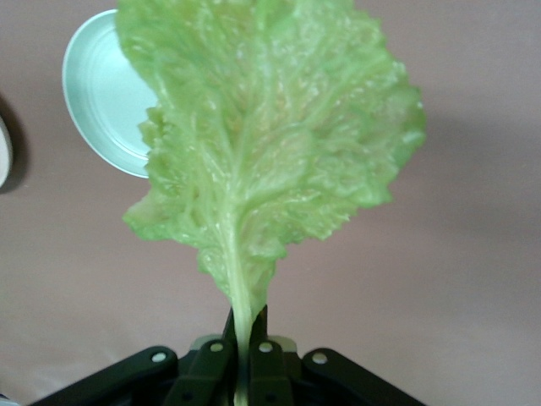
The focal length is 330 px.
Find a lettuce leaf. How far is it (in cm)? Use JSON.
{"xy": [284, 124], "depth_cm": 11.5}
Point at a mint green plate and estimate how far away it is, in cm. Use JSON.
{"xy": [107, 97], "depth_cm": 42.1}
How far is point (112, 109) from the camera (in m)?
0.427
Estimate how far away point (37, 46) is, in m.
0.411
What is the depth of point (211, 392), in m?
0.088
